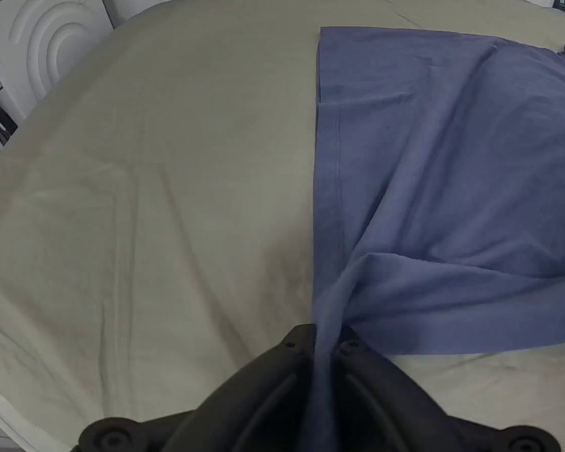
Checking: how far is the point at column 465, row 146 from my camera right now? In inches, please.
7.6
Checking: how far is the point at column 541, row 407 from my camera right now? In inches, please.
3.7
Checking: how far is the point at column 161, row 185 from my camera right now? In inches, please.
9.4
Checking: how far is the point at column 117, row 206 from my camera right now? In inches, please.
9.3
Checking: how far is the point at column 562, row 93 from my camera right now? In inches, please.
8.0
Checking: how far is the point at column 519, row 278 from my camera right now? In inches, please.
5.1
